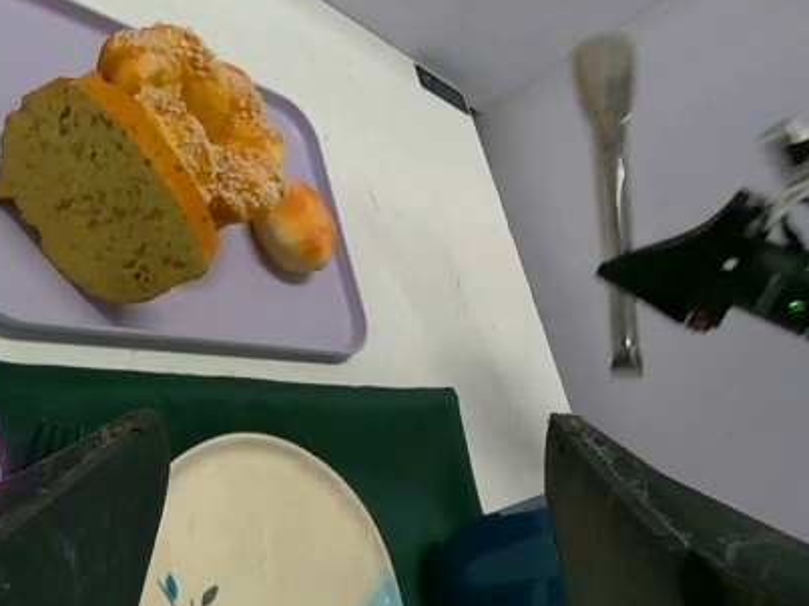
How wide do my fingers need to spread to hold the bread at (89, 173)?
1. 60mm 2. 110mm
2. 110mm

Nearer to camera: the purple tray, or the bread at (89, 173)?
1. the purple tray 2. the bread
2. the bread

